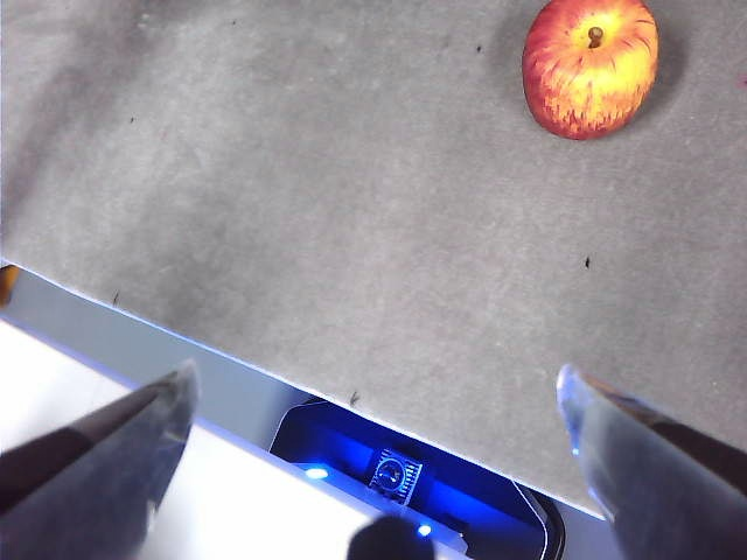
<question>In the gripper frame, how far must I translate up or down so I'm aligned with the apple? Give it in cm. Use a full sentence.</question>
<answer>Aligning the fingers with the apple, as seen in the wrist camera, takes a vertical move of 8.4 cm up.</answer>
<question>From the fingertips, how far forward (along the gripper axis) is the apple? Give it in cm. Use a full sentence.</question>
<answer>The remaining forward travel before the fingers are even with the apple is 17.6 cm.</answer>
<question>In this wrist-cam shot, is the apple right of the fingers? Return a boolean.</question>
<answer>true</answer>
